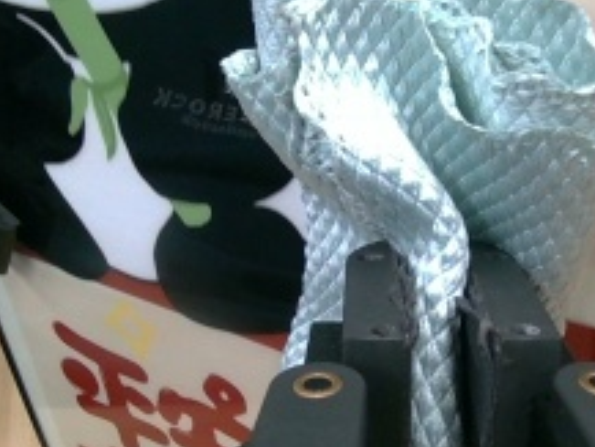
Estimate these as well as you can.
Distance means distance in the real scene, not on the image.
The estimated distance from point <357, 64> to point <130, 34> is 0.06 meters.
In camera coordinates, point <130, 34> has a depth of 0.13 meters.
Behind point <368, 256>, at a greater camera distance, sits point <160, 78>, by 0.04 meters.
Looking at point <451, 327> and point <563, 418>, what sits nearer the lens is point <563, 418>.
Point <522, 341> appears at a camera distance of 0.07 meters.
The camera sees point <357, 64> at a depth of 0.08 meters.
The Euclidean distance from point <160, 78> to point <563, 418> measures 0.10 meters.
